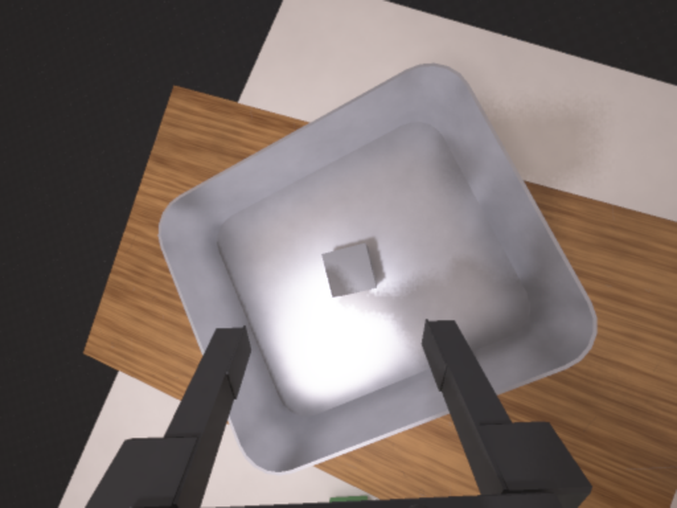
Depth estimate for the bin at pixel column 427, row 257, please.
Roughly 27.9cm.
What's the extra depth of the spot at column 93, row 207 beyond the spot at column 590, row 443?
Roughly 113.5cm.
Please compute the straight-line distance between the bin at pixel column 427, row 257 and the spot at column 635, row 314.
It comes to 18.4cm.
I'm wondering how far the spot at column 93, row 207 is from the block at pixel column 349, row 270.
Best guess: 167.6cm.
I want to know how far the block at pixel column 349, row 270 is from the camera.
I'd say 25.0cm.
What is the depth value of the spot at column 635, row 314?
Its depth is about 25.1cm.
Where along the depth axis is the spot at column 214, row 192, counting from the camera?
Around 25.2cm.
